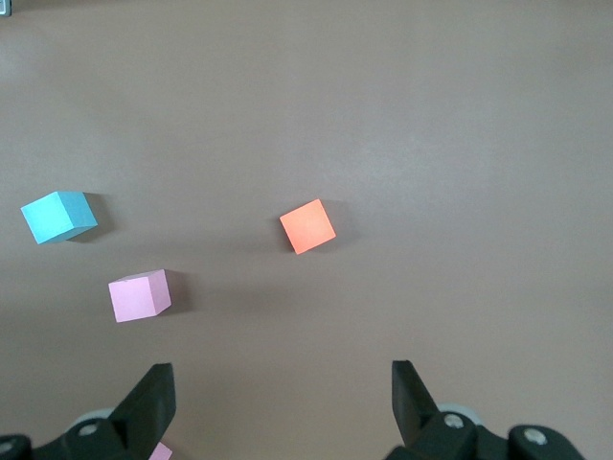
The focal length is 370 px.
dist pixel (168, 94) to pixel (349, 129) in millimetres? I'd say 287 millimetres.
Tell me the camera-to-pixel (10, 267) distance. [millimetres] Looks like 603 millimetres.
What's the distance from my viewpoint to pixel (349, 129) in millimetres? Depth: 569 millimetres.
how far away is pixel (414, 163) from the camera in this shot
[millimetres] It's 569 millimetres away.
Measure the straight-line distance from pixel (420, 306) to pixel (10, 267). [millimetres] Roughly 671 millimetres in a straight line.
